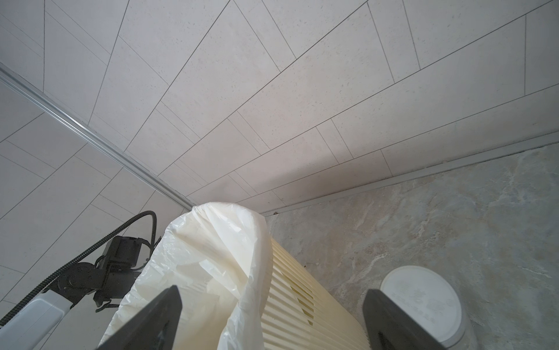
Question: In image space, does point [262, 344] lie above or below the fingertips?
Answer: below

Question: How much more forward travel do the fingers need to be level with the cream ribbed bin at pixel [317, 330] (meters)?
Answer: 0.060 meters

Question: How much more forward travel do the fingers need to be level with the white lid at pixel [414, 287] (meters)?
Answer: 0.069 meters

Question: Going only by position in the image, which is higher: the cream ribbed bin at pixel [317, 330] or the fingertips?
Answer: the fingertips

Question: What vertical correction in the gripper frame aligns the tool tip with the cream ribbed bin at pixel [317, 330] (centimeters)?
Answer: 13.2 centimeters down

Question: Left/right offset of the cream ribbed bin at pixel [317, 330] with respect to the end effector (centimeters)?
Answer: 4.8 centimeters right

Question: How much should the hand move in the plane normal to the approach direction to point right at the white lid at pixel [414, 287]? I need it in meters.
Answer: 0.140 meters right, 0.081 meters down

